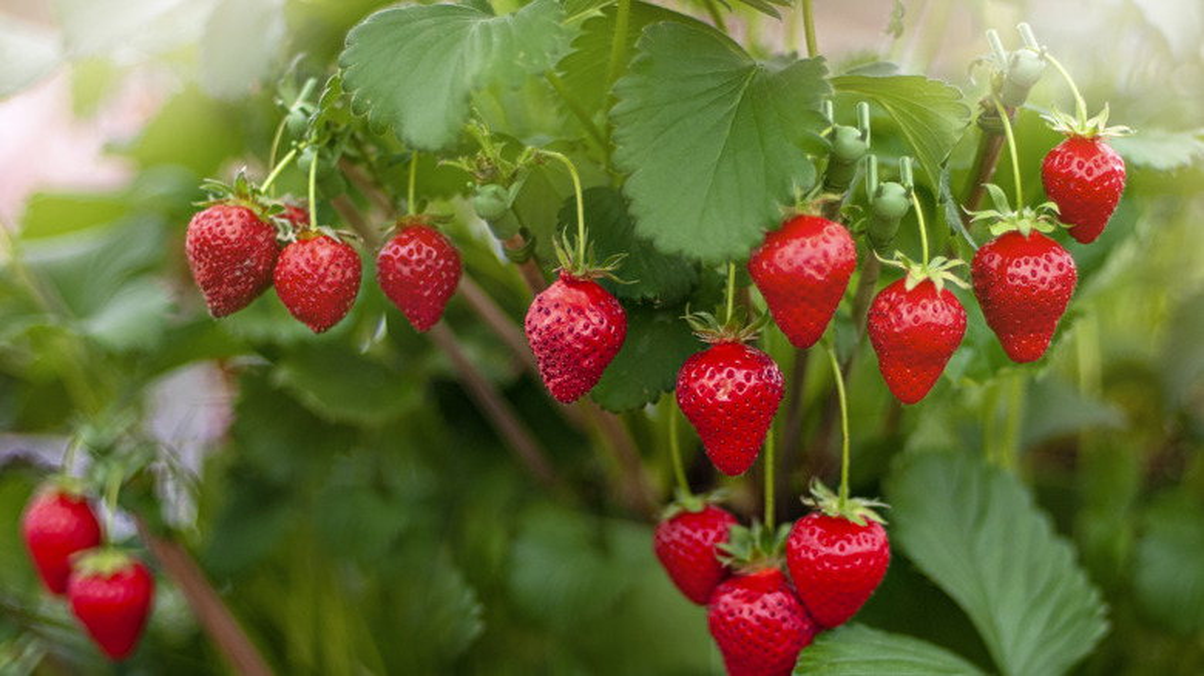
The estimated width of the green leaf located at [713, 141] is 5.6 centimetres.
The physical width of the ripe red strawberry located at [730, 402] comes out to 2.6 centimetres.
The ripe red strawberry located at [730, 402] has a depth from the camera of 35.1 centimetres.
